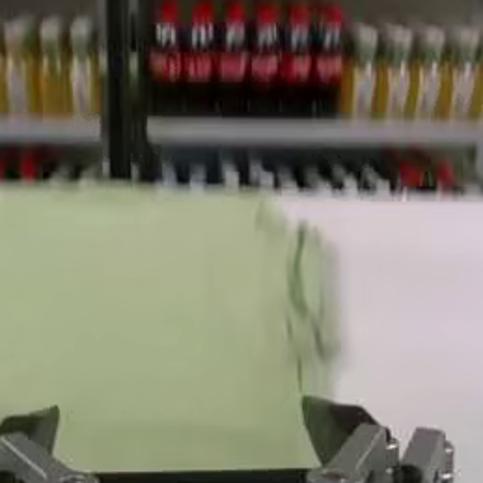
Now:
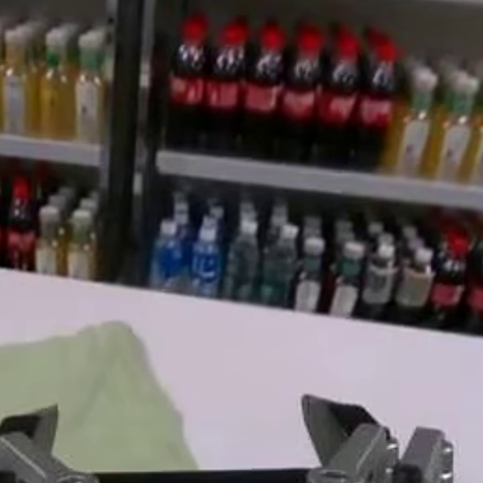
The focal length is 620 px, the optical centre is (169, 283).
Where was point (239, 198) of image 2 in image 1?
[218, 157]
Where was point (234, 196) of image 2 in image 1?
[213, 156]
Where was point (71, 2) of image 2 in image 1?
[51, 0]
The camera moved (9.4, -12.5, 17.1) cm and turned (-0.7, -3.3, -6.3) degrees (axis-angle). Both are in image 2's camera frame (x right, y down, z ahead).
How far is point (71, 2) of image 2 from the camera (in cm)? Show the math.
Match in image 1: (51, 0)
Lens distortion: small
Corrected for the turn = (51, 0) rotated by (0.7, 3.3, 6.3) degrees = (119, -16)
Parallax in x = 119 - 71 = 48 px
Pixels from centre = 119 - 169 = -50 px
Depth = (focal length * move right - pixels from centre * move ahead) / parallax = (620 * 9.4 - (-50) * 17.1) / 48 = (5828 - (-855)) / 48 = 6683 / 48 = 139.2 cm
